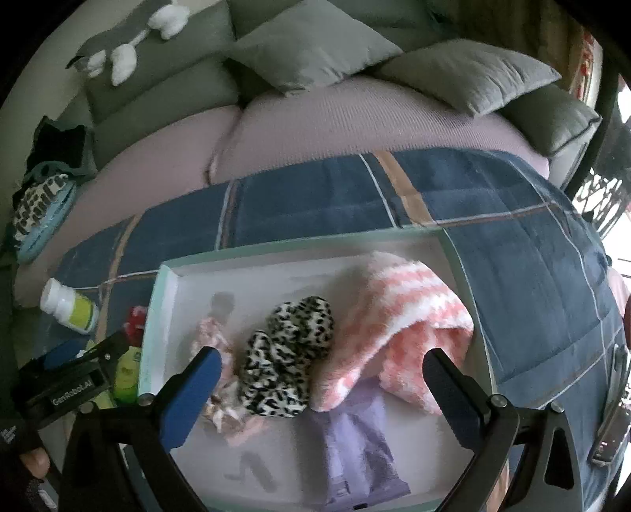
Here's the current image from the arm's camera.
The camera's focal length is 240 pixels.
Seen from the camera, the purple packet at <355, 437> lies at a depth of 141 mm.
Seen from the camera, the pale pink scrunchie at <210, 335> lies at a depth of 179 mm.
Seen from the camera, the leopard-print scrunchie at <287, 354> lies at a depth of 166 mm.
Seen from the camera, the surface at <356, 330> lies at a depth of 146 mm.
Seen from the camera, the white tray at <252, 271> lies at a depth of 235 mm.
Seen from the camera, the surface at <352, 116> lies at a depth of 387 mm.
